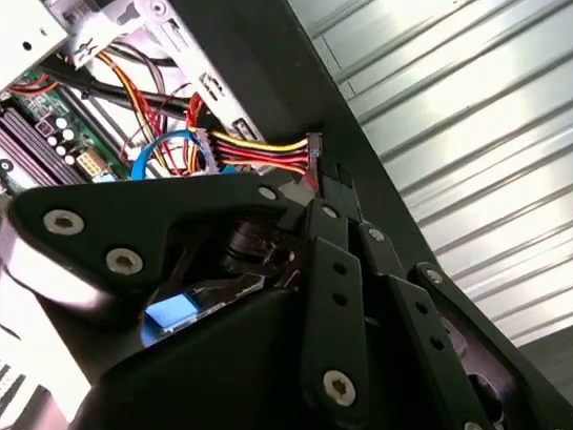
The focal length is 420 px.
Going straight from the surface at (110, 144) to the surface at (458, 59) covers 11.3 in.
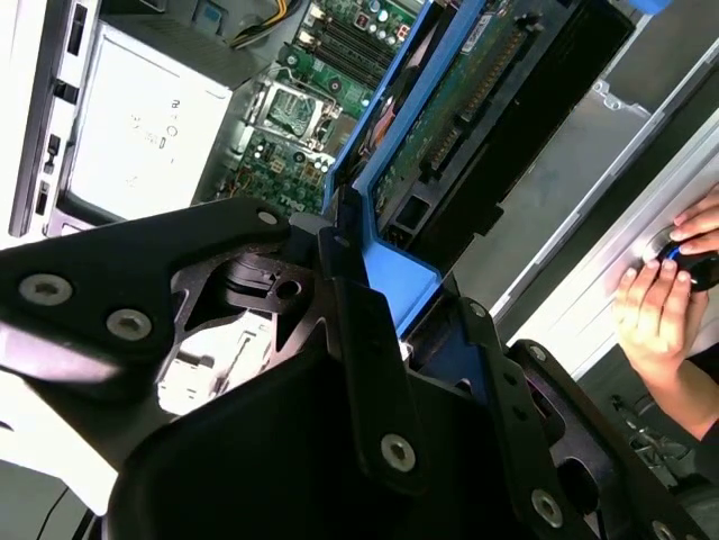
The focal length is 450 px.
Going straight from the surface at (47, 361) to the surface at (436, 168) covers 4.0 in.
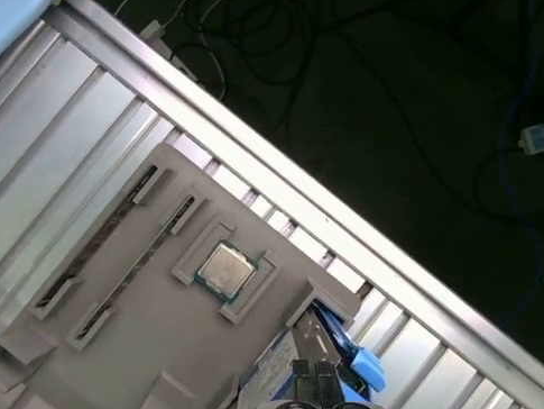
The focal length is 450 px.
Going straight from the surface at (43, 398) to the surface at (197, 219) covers 7.3 in.
